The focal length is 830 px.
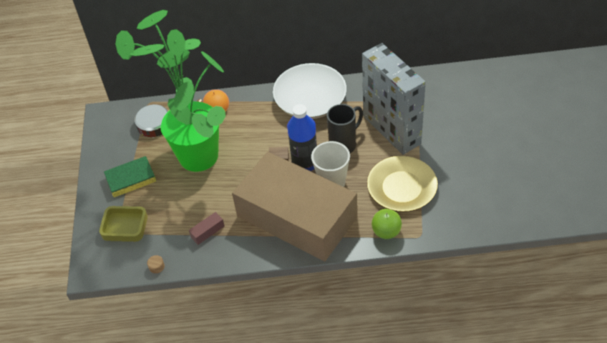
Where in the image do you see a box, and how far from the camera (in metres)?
(295, 205), 1.765 metres

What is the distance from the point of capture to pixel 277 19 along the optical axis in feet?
7.434

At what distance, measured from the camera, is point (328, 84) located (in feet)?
6.852

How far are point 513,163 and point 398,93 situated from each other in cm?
33.1

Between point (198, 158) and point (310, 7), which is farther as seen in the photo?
point (310, 7)

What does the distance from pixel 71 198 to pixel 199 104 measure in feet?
3.612

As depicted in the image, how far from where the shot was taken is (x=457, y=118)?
2.006m

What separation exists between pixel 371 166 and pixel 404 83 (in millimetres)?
233

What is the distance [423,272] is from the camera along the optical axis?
2569 millimetres

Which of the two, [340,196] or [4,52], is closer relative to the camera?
[340,196]

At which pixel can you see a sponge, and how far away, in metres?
(129,176), 1.929 metres

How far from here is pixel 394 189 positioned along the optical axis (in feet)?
6.172

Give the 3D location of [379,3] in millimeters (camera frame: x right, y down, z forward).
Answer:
(208, -457, 2256)

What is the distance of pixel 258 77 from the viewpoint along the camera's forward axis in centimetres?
243.1

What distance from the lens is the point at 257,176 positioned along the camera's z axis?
1.820 meters

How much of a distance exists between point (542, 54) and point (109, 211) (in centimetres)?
114.7

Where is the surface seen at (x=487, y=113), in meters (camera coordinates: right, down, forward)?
(0.446, -0.142, 2.011)

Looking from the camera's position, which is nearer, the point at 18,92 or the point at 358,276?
the point at 358,276

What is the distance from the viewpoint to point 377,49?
1868 millimetres
